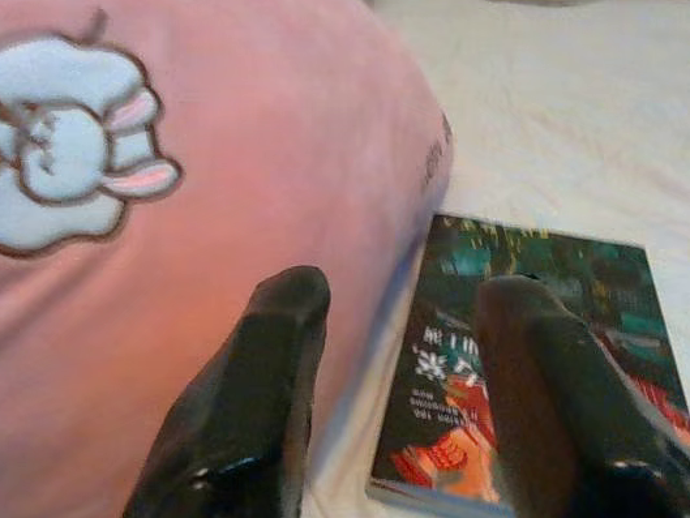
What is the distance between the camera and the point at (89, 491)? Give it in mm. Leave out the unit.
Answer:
174
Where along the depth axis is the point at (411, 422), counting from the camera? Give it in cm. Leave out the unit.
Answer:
26.6
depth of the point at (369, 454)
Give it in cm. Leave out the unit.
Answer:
26.7
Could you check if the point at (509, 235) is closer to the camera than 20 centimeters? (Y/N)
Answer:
N.
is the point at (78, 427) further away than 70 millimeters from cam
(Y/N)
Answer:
Y.
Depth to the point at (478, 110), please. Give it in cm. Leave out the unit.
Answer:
59.7
